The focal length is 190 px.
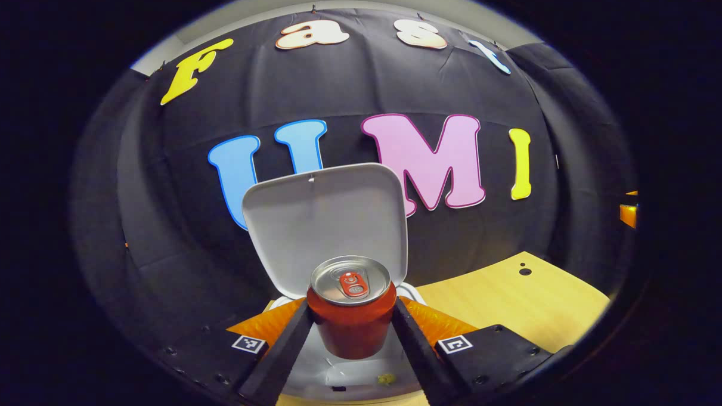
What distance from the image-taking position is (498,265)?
0.623 m

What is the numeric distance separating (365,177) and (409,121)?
1.084ft

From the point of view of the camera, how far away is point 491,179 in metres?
0.505

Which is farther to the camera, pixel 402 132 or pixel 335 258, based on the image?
pixel 402 132

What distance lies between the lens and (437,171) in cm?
48.0

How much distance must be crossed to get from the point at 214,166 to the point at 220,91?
26.7 centimetres

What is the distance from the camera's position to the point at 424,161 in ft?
1.540

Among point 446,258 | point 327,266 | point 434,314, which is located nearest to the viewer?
point 434,314

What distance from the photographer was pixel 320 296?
0.102 metres

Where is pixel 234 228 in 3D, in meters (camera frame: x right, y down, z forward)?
(-0.363, 0.077, 0.456)

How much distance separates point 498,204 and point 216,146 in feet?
2.919

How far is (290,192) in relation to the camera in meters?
0.207

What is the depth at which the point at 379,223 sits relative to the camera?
229mm

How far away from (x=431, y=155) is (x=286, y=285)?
468mm

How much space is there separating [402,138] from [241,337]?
0.499 m

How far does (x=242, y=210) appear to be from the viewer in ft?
0.681

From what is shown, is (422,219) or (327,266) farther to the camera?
(422,219)

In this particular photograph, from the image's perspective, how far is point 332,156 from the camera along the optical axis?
450 millimetres

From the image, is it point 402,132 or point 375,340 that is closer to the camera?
point 375,340

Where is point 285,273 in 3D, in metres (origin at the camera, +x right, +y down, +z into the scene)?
(-0.108, 0.115, 0.241)

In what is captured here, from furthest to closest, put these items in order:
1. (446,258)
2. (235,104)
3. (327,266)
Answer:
(446,258) → (235,104) → (327,266)

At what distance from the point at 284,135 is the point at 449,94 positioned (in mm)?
476

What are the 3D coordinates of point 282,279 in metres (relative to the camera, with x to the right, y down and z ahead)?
(-0.115, 0.128, 0.242)
